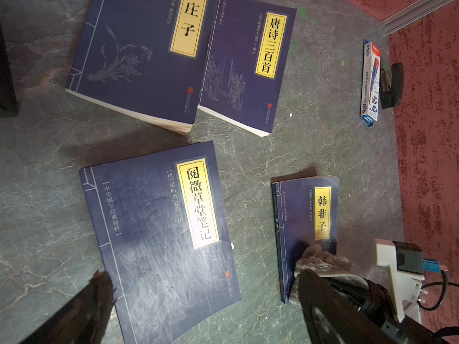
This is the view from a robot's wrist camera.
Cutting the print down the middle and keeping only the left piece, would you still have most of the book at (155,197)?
yes
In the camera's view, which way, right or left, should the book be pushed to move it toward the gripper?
right
